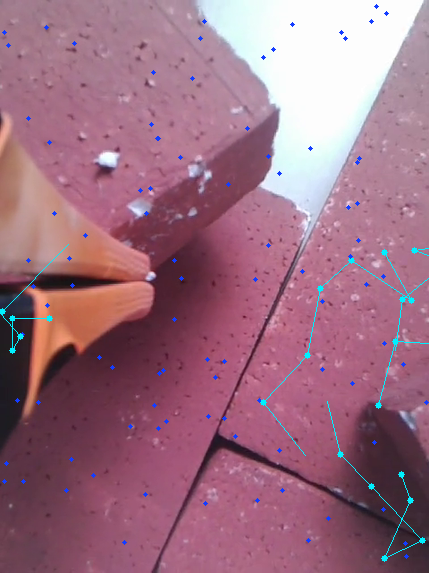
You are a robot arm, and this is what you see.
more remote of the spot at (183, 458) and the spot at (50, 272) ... spot at (183, 458)
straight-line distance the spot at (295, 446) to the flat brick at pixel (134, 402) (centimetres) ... 7
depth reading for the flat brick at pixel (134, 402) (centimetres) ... 20
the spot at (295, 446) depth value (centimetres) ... 19
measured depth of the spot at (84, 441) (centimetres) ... 19
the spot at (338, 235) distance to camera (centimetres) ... 21
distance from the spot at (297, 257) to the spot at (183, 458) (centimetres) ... 10
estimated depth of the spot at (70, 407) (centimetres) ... 20
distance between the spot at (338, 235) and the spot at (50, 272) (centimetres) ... 16
